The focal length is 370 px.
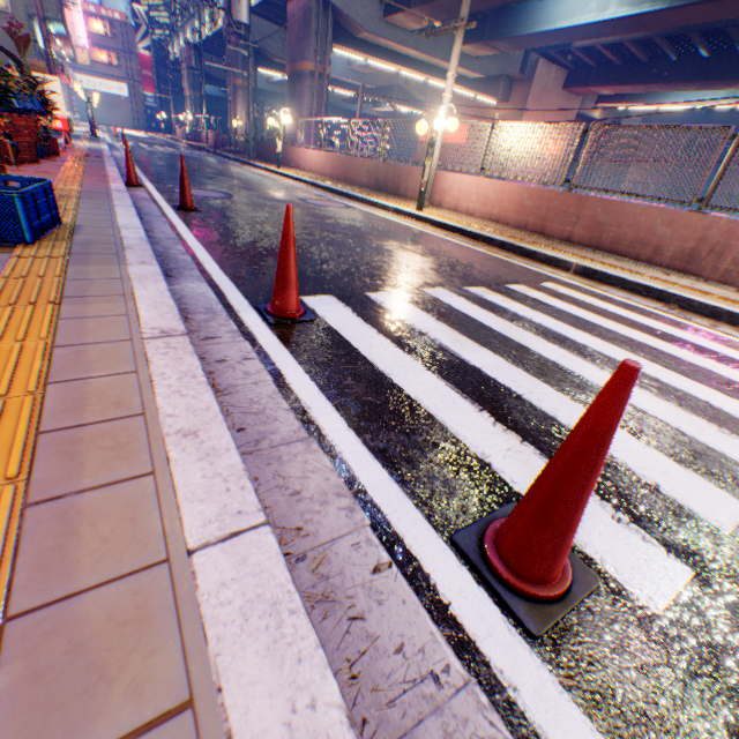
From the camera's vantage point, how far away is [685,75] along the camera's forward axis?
22.7 m

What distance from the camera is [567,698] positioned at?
1.03 metres

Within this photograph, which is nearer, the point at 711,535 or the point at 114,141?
the point at 711,535

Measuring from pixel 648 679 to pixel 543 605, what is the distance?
1.03 ft

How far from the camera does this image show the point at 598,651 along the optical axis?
45.0 inches

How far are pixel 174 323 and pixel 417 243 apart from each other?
5606mm

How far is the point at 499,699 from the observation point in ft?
3.29

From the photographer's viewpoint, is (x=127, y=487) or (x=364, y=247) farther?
(x=364, y=247)

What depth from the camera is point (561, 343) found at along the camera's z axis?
3.43 metres

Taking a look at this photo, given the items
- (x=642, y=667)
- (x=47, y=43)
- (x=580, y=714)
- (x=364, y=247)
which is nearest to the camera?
(x=580, y=714)

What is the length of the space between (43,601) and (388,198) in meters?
13.3

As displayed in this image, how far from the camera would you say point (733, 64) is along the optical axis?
20.9 metres

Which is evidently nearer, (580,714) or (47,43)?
(580,714)

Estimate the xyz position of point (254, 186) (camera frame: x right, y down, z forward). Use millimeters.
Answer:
(-3590, -5719, 11547)

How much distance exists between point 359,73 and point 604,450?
43.2m

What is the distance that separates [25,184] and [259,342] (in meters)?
3.06

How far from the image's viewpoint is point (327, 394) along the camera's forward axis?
215cm

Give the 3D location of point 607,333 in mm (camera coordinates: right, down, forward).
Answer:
(2514, -384, 3896)

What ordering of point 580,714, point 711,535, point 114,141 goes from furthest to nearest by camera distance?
point 114,141 → point 711,535 → point 580,714

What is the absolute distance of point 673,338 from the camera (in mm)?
4051

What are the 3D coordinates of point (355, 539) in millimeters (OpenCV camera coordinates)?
(-53, 620, 1345)

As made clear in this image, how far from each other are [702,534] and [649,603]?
23.0 inches

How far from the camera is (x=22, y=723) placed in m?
0.69
